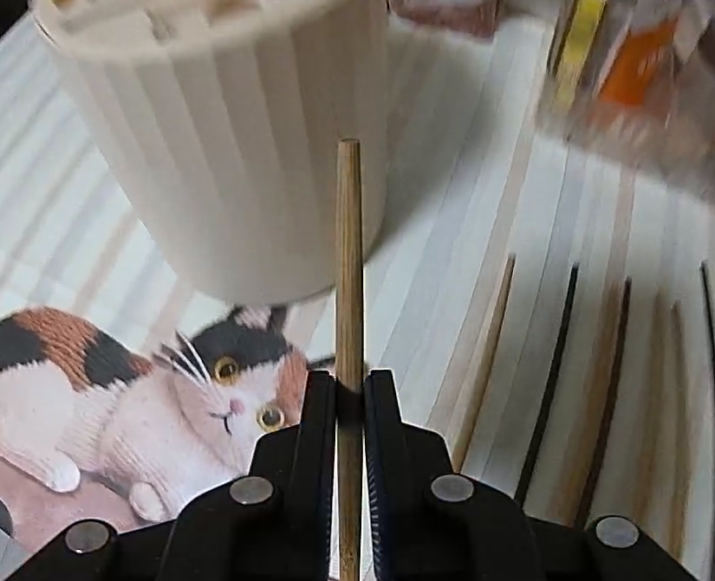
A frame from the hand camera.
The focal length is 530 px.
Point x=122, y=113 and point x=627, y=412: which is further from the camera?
point x=627, y=412
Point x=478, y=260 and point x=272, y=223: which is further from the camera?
point x=478, y=260
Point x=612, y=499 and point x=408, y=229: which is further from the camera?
point x=408, y=229
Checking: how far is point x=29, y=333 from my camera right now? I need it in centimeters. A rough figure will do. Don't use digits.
thirty-one centimetres
